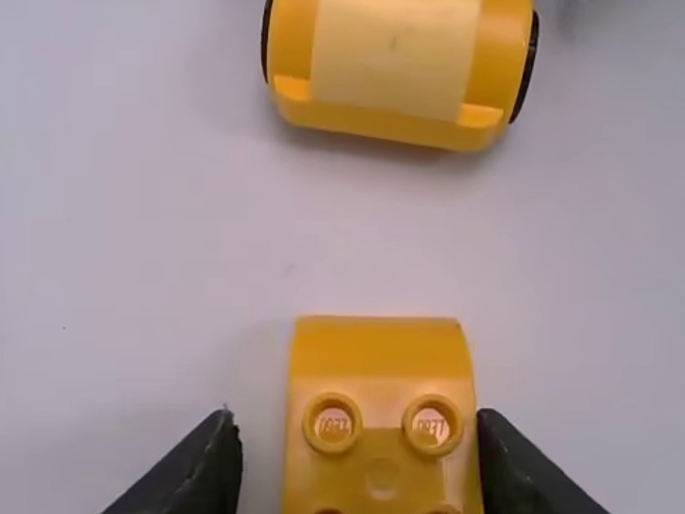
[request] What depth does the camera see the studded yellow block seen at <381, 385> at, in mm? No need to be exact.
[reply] 89 millimeters
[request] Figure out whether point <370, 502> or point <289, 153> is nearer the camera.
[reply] point <370, 502>
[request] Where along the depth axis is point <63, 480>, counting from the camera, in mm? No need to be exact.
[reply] 106 millimeters
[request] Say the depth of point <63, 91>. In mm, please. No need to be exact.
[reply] 145 millimeters
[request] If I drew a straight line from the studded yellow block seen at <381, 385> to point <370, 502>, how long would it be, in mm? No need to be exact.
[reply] 18 millimeters
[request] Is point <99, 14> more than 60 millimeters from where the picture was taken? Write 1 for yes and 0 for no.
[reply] 1
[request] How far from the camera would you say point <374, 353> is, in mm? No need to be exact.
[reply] 93 millimeters
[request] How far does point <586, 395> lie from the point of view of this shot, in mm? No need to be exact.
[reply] 112 millimeters
